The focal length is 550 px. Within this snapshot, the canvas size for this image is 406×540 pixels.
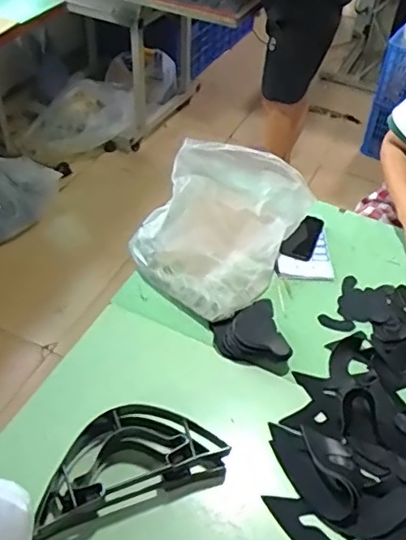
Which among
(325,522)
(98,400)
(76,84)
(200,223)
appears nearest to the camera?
(325,522)

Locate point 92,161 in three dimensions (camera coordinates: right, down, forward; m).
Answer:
(-0.477, -0.468, 2.337)

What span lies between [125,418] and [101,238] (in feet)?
4.299

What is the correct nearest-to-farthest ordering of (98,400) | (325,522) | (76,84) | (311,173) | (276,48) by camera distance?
1. (325,522)
2. (98,400)
3. (276,48)
4. (76,84)
5. (311,173)

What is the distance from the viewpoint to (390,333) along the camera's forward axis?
1.065m

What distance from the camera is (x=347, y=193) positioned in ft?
8.521

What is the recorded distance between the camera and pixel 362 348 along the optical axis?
3.422ft

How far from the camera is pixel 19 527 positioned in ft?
1.194

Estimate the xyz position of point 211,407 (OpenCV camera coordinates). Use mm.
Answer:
(15, 230, 940)

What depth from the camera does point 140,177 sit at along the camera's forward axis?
237.4cm

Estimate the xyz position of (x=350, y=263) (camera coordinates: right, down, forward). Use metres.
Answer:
(0.325, -0.016, 1.197)

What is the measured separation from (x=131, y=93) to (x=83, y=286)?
0.954 m

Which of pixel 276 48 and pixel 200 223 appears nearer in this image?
pixel 200 223

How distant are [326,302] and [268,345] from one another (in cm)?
19.7

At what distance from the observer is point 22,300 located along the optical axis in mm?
1927

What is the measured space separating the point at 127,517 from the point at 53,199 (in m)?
1.493

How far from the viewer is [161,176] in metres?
2.461

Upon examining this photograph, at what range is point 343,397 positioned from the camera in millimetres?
961

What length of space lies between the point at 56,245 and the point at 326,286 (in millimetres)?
1195

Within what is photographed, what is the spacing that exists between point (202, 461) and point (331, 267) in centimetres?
53.8

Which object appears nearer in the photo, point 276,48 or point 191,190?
point 191,190

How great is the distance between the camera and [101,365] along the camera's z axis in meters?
0.988

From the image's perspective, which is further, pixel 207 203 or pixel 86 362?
pixel 207 203
